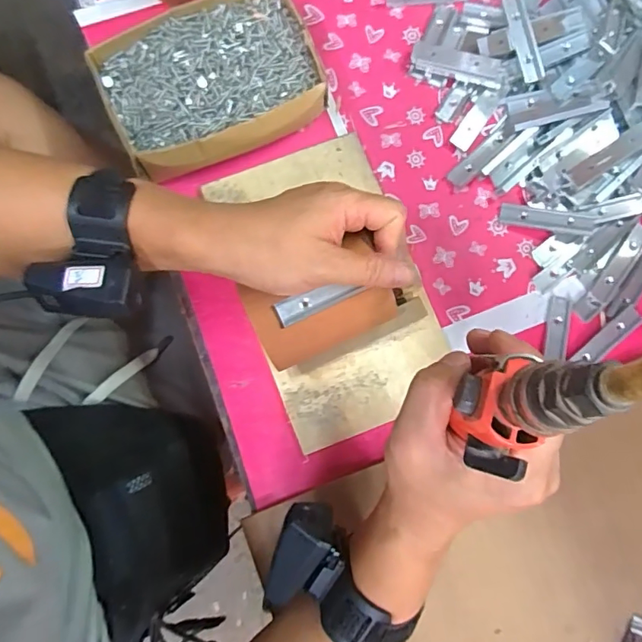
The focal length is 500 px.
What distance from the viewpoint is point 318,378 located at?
0.419m

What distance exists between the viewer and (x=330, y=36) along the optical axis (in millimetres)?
461

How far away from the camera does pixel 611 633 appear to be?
37.7 centimetres

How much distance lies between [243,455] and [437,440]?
0.210 m

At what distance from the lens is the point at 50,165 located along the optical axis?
12.87 inches

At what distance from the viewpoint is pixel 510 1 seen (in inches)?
16.79

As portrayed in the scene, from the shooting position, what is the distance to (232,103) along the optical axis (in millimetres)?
409

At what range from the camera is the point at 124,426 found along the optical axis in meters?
0.484

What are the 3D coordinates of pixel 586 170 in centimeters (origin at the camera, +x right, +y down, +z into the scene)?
(22.6, -12.8, 40.5)

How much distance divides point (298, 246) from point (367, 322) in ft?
0.276

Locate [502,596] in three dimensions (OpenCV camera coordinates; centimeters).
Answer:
(14.5, 21.8, 39.1)

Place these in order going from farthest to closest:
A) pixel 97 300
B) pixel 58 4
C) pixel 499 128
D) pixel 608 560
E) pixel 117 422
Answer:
pixel 58 4 > pixel 117 422 > pixel 499 128 > pixel 608 560 > pixel 97 300

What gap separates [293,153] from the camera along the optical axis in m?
0.442

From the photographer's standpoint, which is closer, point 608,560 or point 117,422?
point 608,560

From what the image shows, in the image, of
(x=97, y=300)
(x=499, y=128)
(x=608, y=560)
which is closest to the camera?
(x=97, y=300)

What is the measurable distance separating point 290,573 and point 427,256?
27.0cm

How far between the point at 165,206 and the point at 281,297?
0.306 ft

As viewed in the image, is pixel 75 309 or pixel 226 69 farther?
pixel 226 69

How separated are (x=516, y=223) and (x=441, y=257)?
72mm

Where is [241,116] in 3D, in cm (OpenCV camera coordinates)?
(-6.2, -16.6, 40.5)

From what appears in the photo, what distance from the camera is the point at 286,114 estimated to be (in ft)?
1.329

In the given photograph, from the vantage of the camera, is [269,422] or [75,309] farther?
[269,422]

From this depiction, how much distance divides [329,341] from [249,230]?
0.105m
